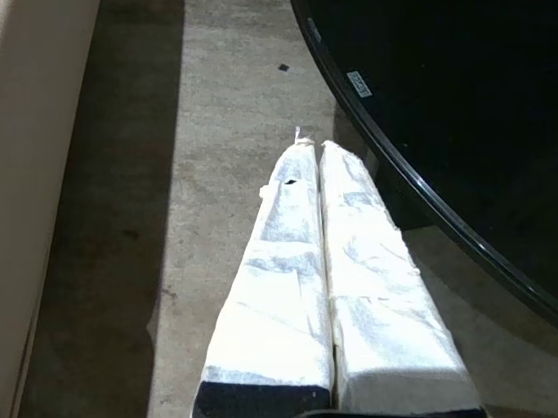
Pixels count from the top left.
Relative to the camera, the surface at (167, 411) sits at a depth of 681 mm.
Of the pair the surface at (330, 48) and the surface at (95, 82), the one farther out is the surface at (95, 82).
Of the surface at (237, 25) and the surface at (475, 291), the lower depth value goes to the surface at (475, 291).
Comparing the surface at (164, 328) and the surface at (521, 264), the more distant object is the surface at (164, 328).
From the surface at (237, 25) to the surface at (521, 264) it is 814 mm.
